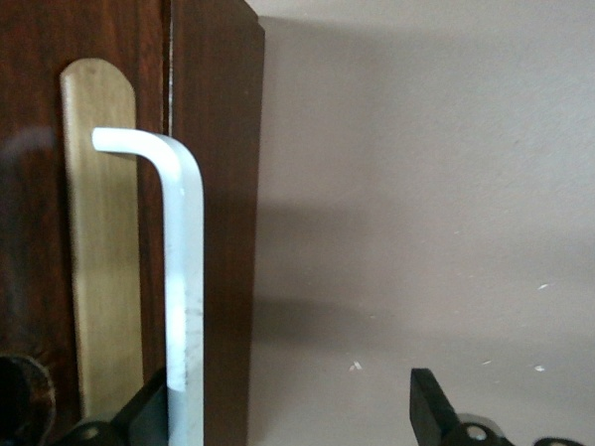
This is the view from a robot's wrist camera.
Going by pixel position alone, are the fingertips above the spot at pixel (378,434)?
Yes

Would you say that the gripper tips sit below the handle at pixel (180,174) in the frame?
Yes

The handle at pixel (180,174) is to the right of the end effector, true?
No

